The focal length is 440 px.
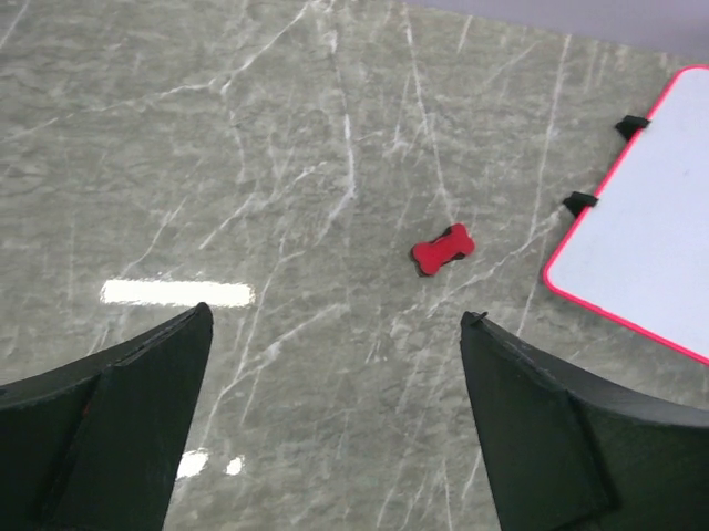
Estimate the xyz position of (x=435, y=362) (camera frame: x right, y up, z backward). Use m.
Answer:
(0.093, -0.106, -0.488)

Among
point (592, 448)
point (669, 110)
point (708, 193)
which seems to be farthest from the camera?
point (669, 110)

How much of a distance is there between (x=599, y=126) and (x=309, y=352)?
49.6 cm

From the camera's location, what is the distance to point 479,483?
0.477 metres

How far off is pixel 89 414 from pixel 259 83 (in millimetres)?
482

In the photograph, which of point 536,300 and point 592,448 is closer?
point 592,448

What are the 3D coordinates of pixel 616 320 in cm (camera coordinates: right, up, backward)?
(27.6, -5.4, -45.0)

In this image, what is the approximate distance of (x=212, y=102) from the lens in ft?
1.576

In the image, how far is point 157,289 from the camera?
0.439 meters

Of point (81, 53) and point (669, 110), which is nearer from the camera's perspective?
point (81, 53)

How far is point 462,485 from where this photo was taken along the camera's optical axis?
47.3cm

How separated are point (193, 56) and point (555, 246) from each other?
0.488m

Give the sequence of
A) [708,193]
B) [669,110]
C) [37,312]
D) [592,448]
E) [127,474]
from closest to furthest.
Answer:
[592,448], [127,474], [37,312], [708,193], [669,110]

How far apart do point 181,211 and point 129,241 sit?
2.34 inches

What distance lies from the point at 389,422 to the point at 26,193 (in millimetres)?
439

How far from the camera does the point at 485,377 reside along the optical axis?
12.5 centimetres

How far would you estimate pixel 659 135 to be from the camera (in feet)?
1.833

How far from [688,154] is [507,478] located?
60.8 cm

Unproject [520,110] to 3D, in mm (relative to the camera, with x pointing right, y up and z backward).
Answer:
(219, 208, -565)

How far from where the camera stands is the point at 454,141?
1.764ft

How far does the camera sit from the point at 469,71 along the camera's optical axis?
1.831 feet

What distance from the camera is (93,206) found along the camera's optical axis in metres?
0.438

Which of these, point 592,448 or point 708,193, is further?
point 708,193
